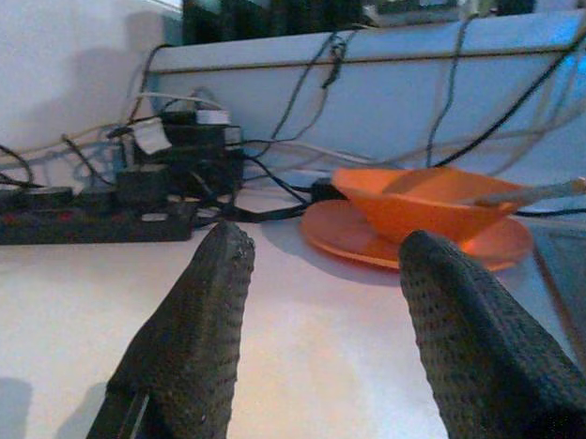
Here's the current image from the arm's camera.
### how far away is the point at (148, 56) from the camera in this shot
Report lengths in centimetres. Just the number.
65.0

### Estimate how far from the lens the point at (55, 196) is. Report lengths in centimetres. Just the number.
40.1

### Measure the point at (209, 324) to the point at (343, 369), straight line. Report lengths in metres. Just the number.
0.156

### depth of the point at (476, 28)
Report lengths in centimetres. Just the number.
44.5

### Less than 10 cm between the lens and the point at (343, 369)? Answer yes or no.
no

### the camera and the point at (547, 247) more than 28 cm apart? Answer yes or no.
yes

